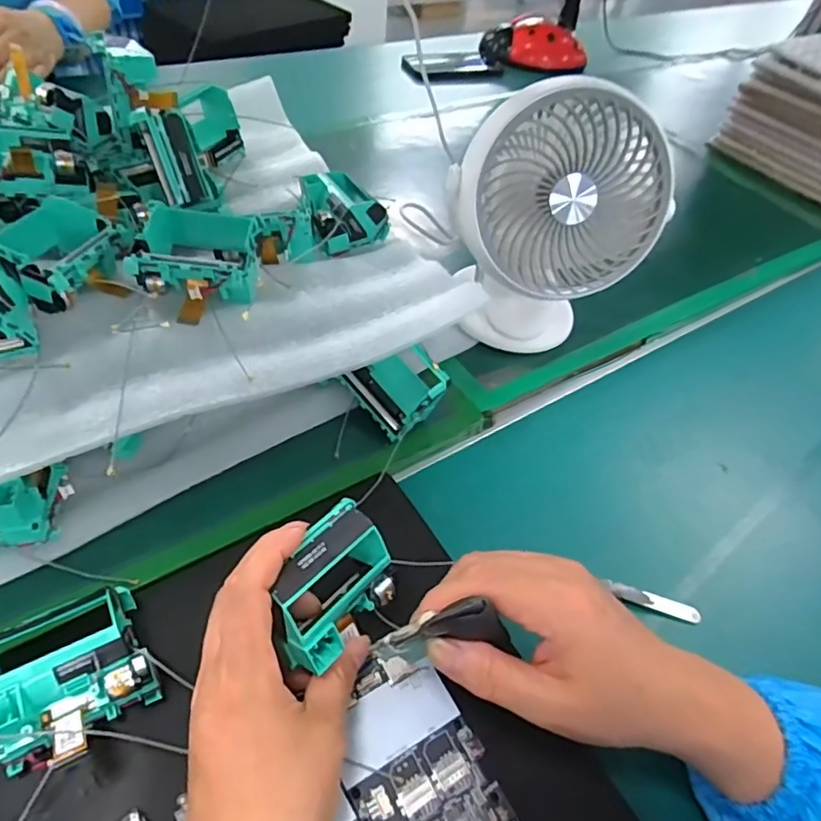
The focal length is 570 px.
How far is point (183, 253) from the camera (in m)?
0.344
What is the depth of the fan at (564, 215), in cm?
42.4
